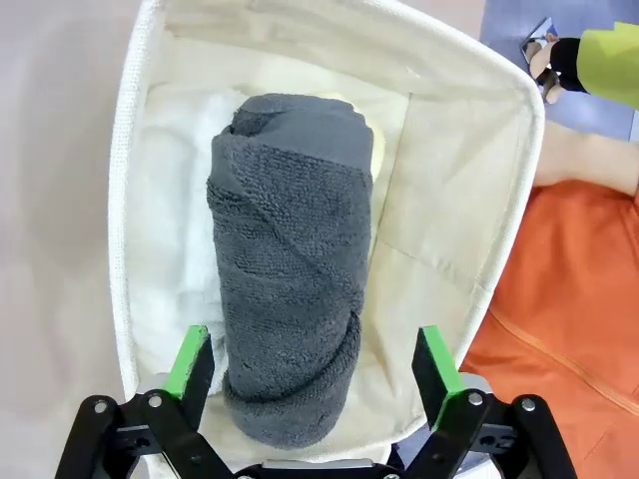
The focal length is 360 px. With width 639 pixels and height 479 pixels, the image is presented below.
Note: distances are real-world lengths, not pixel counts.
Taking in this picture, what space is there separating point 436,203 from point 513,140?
0.278ft

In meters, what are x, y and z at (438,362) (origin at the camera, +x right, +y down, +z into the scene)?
(0.039, 0.038, 0.111)

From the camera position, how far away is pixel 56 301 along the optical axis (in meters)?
0.244

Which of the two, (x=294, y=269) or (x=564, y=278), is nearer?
(x=294, y=269)

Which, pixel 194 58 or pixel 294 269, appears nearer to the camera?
pixel 294 269

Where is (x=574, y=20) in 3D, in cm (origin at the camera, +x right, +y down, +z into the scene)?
(138.2, -123.7, 133.0)

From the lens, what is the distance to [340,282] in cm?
16.3

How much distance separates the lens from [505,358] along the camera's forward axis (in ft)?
1.400

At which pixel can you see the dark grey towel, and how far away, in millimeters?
[291,260], 154 millimeters

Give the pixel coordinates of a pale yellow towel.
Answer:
(375, 150)

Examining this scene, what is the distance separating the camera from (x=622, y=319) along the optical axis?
0.314m

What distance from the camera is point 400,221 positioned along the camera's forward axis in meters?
0.304

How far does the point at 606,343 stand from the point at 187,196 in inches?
18.22

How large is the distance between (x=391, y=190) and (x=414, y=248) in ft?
0.184

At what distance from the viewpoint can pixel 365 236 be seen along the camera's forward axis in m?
0.167

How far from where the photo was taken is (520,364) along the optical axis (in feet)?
1.338

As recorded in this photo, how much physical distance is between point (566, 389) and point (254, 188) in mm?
432

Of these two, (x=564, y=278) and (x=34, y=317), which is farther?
(x=564, y=278)

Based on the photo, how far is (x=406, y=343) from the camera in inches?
11.69
